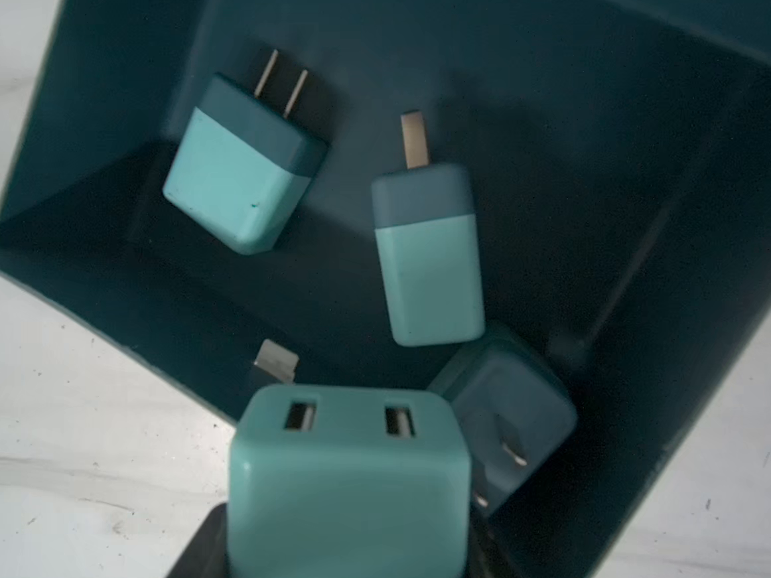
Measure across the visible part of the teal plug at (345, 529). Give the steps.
Real span ≈ 3.9 cm
Opposite edges: (228, 527), (467, 533)
Span in the image = sqrt((467 - 228)^2 + (533 - 527)^2) = 239 px
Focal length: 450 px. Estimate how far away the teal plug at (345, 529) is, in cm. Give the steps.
Distance = focal length * real span / span in the image = 450 * 3.9 / 239 = 7.3 cm
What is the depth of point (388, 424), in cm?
8.3
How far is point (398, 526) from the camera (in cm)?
7.2
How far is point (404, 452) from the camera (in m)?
0.073
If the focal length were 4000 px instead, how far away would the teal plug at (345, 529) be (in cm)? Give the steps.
Distance = focal length * real span / span in the image = 4000 * 3.9 / 239 = 65.3 cm
